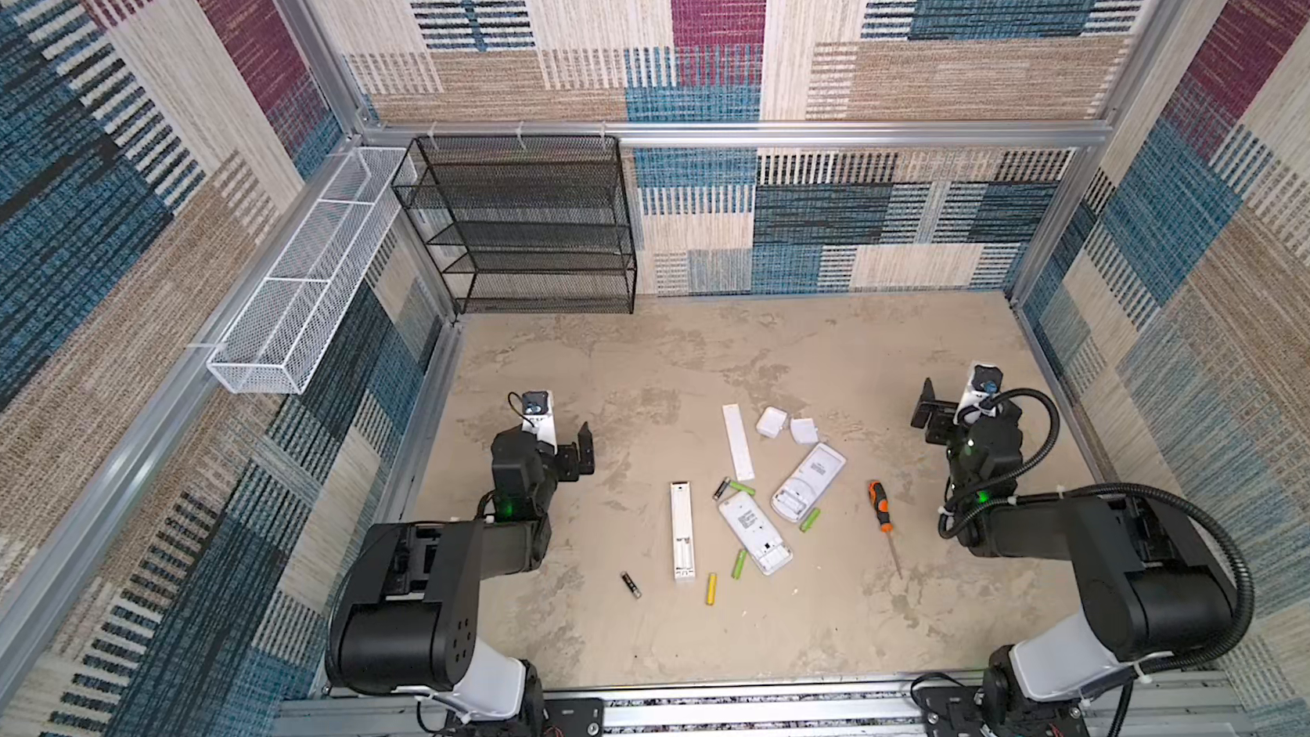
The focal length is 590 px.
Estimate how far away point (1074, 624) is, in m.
0.56
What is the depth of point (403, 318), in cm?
109.8
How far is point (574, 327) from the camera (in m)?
1.20
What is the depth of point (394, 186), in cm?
87.0
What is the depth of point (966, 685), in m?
0.73
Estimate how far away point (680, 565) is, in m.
0.87
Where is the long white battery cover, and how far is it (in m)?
(734, 419), 1.052 m
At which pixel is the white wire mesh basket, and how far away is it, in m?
(294, 305), 0.750 m
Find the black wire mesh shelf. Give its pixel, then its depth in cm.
(505, 222), 112.2 cm
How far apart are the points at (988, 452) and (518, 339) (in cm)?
86.7
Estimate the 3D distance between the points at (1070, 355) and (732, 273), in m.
0.67
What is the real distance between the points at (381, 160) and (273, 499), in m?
0.53
